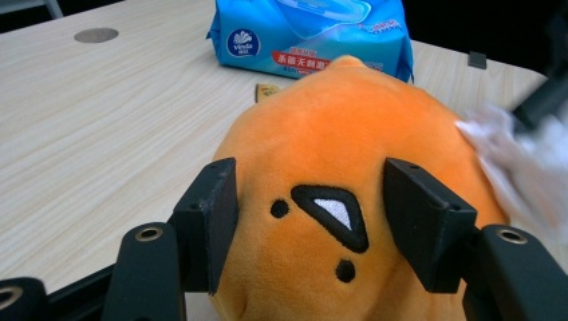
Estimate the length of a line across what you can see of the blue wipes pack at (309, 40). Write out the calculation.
Real size ≈ 19.4 cm
Endpoints: (212, 40), (409, 40)
Size in pixels = 409 - 212 = 197 px
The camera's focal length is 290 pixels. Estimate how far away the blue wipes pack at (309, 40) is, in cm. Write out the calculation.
Distance from the camera = focal length * real size / size in pixels = 290 * 19.4 / 197 = 28.6 cm
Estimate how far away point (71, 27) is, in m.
0.374
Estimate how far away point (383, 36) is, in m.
0.266
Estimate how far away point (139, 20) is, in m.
0.403
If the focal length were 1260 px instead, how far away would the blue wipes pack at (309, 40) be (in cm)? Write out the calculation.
Distance from the camera = focal length * real size / size in pixels = 1260 * 19.4 / 197 = 124.1 cm
